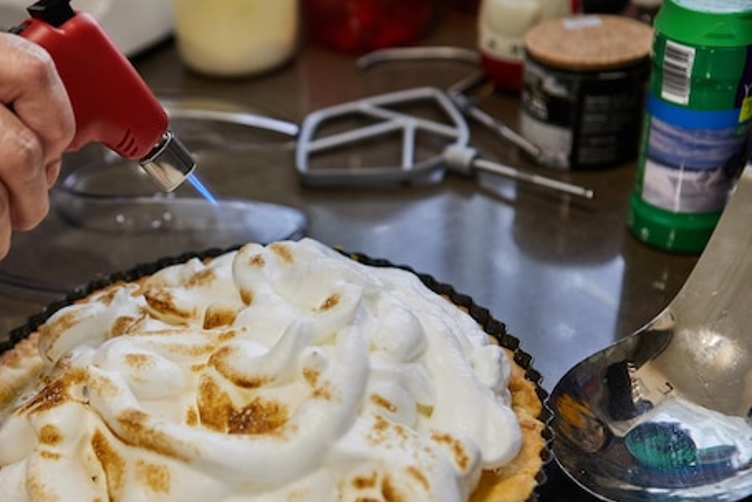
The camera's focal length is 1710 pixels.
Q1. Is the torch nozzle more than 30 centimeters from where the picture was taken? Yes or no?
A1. yes

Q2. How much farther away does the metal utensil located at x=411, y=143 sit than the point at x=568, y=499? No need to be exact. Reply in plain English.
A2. My estimate is 28 centimeters.

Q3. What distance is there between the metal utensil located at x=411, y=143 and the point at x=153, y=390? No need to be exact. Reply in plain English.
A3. Looks like 37 centimeters.

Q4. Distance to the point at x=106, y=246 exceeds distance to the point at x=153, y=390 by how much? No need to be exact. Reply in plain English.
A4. Roughly 26 centimeters.

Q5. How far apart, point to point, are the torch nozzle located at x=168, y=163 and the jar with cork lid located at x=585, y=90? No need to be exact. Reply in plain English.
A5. roughly 29 centimeters

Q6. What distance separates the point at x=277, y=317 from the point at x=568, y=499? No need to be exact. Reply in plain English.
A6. roughly 16 centimeters

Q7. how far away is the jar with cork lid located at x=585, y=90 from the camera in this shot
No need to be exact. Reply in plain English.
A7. About 98 centimeters from the camera.

